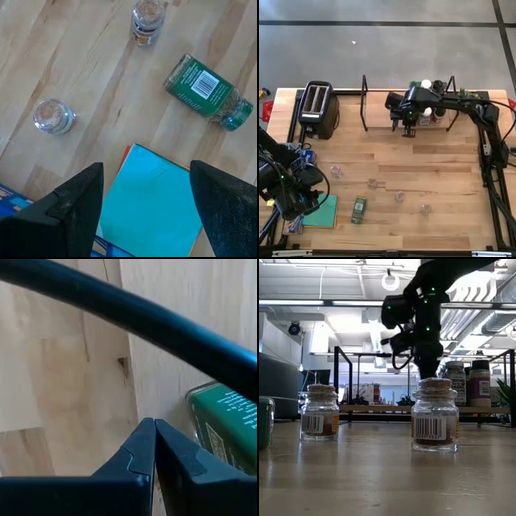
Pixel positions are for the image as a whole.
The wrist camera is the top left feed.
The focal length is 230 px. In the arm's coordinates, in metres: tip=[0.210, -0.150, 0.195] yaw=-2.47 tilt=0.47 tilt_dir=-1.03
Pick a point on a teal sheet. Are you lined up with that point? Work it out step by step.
Teal sheet: pixel (149, 185)
Spot straight below the gripper: (121, 162)
Gap right in the image: about 0.035 m
Gap up in the image: about -0.029 m
Image right, in the arm's axes = (cos(yaw), sin(yaw)) = (cos(-2.47), sin(-2.47)) = (-0.783, -0.622)
Image up, in the arm's axes = (-sin(yaw), cos(yaw)) = (0.622, -0.783)
Move = gap right * image right + gap up * image up = 0.035 * (-0.783, -0.622) + (-0.029) * (0.622, -0.783) = (-0.045, 0.001) m
New position = tip + move = (0.210, -0.150) + (-0.045, 0.001) = (0.165, -0.149) m
Distance to move = sqrt((-0.045)^2 + 0.001^2) = 0.045 m
Lined up (within 0.02 m)? 0.045 >= 0.02, so no
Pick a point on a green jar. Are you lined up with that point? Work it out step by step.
Green jar: pixel (208, 91)
Spot straight below the gripper: (121, 162)
Gap right in the image: about 0.103 m
Gap up in the image: about 0.085 m
Image right, in the arm's axes = (cos(yaw), sin(yaw)) = (cos(-2.47), sin(-2.47)) = (-0.783, -0.622)
Image up, in the arm's axes = (-sin(yaw), cos(yaw)) = (0.622, -0.783)
Move = gap right * image right + gap up * image up = 0.103 * (-0.783, -0.622) + 0.085 * (0.622, -0.783) = (-0.028, -0.131) m
New position = tip + move = (0.210, -0.150) + (-0.028, -0.131) = (0.182, -0.281) m
Distance to move = sqrt((-0.028)^2 + (-0.131)^2) = 0.134 m
Lined up (within 0.02 m)? 0.134 >= 0.02, so no
